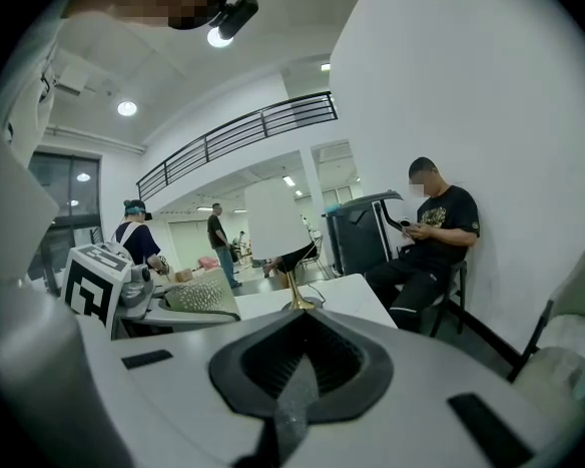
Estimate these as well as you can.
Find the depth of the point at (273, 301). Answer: 0.547 m
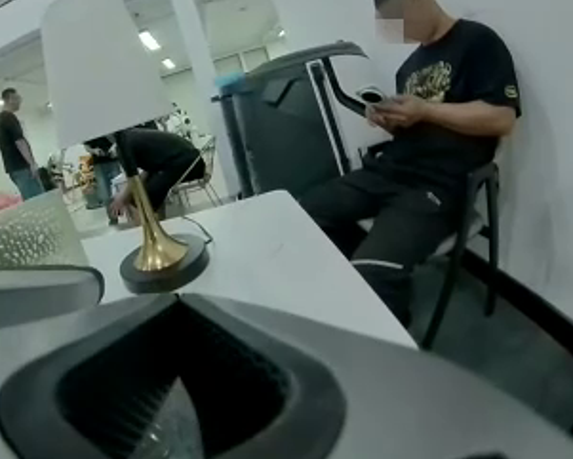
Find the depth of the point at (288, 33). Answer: 2.198 m
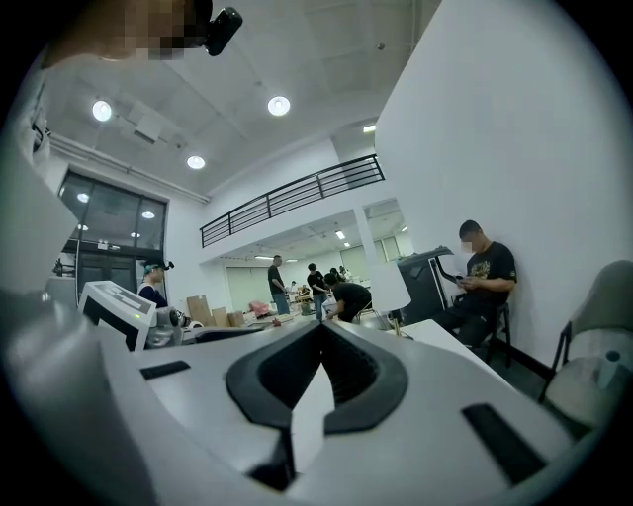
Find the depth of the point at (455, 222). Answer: 1.233 m
